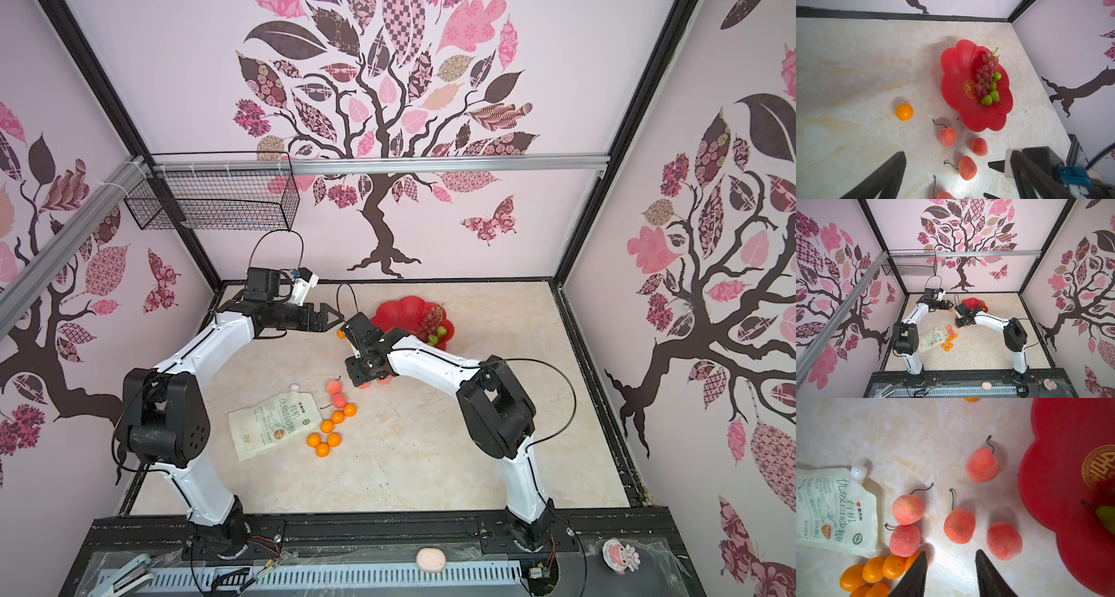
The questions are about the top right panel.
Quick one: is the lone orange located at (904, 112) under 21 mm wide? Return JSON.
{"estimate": false}

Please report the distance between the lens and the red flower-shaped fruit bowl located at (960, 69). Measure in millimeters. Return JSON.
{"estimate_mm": 348}

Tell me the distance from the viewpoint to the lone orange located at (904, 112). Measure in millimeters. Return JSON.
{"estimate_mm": 216}

